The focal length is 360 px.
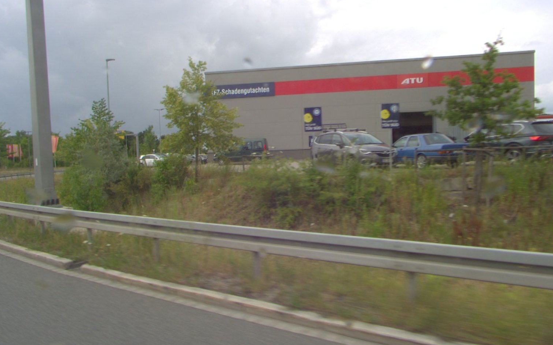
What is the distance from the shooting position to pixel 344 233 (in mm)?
9791

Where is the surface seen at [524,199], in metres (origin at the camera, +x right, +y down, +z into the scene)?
(7.15, 0.76, 10.31)

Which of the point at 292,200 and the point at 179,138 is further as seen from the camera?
the point at 179,138

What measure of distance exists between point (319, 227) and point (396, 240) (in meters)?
2.15

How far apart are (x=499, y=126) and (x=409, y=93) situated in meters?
16.7

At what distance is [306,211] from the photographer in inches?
429

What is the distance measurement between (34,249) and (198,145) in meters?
7.34

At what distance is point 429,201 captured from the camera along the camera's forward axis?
1050 cm

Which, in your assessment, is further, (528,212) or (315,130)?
(315,130)

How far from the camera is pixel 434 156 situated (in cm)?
1318

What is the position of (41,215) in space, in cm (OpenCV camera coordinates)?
(-512, 89, 787)

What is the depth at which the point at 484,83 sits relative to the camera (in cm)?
1029

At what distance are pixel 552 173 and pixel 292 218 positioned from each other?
811 cm

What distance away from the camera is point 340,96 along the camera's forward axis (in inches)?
1071

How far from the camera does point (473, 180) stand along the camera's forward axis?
11266 mm

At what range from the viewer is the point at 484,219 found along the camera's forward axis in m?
9.87

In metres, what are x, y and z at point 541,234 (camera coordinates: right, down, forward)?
(6.99, 1.58, 9.45)

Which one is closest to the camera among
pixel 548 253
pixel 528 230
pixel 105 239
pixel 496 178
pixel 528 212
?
pixel 105 239

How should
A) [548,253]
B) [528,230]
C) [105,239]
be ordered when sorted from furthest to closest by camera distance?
[528,230] → [548,253] → [105,239]

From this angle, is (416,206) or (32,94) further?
(32,94)

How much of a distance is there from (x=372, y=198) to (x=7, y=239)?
9280 mm

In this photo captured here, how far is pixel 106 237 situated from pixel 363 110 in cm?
2294

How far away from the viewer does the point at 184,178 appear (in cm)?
1744
